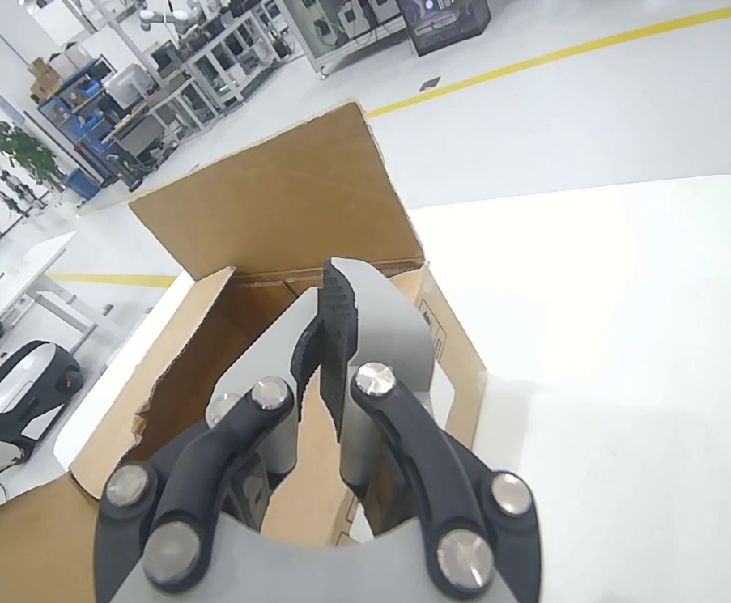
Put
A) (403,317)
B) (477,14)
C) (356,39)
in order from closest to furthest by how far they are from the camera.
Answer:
(403,317), (477,14), (356,39)

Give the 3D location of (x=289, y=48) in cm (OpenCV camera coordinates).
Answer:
(-95.9, -314.7, 463.2)

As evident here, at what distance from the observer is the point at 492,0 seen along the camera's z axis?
274.8 centimetres

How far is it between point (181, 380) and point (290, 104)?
12.127 ft

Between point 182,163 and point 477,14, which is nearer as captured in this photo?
point 477,14

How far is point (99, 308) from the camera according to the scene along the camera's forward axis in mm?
2648

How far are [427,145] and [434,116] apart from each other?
0.875 feet

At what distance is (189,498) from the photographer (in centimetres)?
6.3

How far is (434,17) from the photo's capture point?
251.0 centimetres

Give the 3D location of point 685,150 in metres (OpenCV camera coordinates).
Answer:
(1.003, -0.473, 1.230)

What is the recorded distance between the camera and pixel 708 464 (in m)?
0.268

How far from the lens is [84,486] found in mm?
306

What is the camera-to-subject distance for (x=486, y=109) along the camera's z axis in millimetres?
1889

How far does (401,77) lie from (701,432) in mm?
2863

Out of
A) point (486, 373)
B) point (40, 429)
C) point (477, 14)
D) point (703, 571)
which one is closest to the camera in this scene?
point (703, 571)

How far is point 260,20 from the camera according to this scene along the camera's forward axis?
4.291 m

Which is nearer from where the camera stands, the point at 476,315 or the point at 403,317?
the point at 403,317

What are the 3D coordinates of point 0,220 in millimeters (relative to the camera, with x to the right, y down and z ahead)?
(-5286, -1163, 4974)

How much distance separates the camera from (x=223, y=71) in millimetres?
4380

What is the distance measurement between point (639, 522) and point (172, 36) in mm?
6292

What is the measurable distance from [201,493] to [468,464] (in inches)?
1.99

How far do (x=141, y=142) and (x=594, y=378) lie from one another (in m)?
5.809

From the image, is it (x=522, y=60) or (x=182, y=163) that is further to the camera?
(x=182, y=163)
